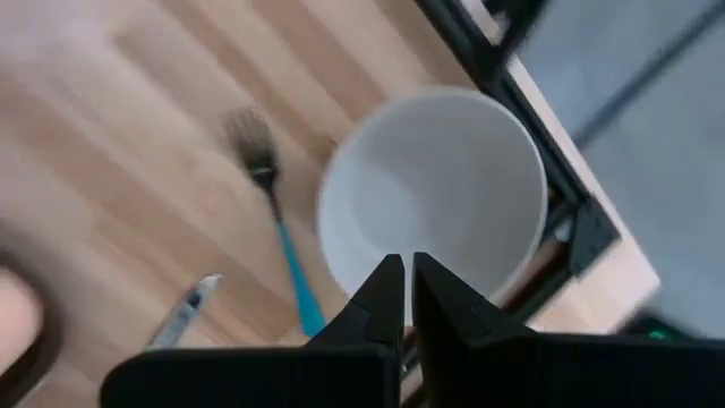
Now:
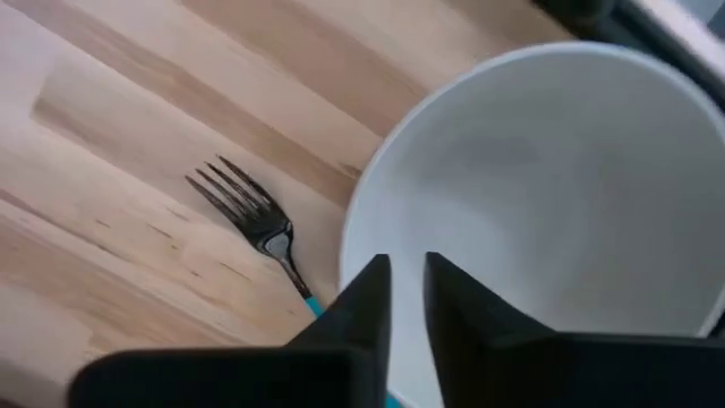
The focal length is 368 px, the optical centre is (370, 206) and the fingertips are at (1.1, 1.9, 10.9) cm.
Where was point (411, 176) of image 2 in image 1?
[369, 157]
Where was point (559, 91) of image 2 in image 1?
[461, 117]
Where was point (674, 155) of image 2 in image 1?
[513, 167]
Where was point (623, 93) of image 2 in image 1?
[493, 126]
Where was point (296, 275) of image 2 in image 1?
[273, 206]
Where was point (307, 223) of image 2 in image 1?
[291, 171]
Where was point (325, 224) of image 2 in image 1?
[303, 175]
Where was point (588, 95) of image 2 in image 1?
[476, 124]
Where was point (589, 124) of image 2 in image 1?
[476, 141]
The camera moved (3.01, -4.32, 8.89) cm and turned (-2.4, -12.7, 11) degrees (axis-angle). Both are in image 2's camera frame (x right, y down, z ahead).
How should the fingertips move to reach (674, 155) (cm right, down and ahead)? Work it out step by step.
Same point in image 1: (513, 167)
Lens distortion: small
Corrected for the turn = (513, 167) rotated by (2.4, 12.7, -11) degrees = (605, 107)
Disparity in x = 605 − 674 = -69 px
Pixels from centre = 605 − 370 = 235 px
Depth = (focal length × move right − pixels from centre × move ahead) / disparity = (368 × 3.01 − 235 × 8.89) / (-69) = (1107.68 − 2089.15) / (-69) = -981.47 / (-69) = 14.2 cm
Right of the camera ≈ 11.9 cm
Down from the camera ≈ -2.0 cm
Offset = (right, down, depth) − fingertips = (11.9, -2.0, 14.2) − (1.1, 1.9, 10.9) = (10.8, -3.9, 3.3) cm
Between the fingers? no
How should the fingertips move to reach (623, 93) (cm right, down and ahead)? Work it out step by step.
Same point in image 1: (493, 126)
Lens distortion: small
Corrected for the turn = (493, 126) rotated by (2.4, 12.7, -11) degrees = (572, 67)
Disparity in x = 572 − 623 = -51 px
Pixels from centre = 572 − 370 = 202 px
Depth = (focal length × move right − pixels from centre × move ahead) / disparity = (368 × 3.01 − 202 × 8.89) / (-51) = (1107.68 − 1795.78) / (-51) = -688.1 / (-51) = 13.5 cm
Right of the camera = (x − centre x) × depth / focal length = (623 − 370) × 13.5 / 368 = 9.3 cm
Down from the camera = (y − centre y) × depth / focal length = (93 − 206) × 13.5 / 368 = -4.1 cm
Offset = (right, down, depth) − fingertips = (9.3, -4.1, 13.5) − (1.1, 1.9, 10.9) = (8.2, -6.0, 2.6) cm
Between the fingers? no
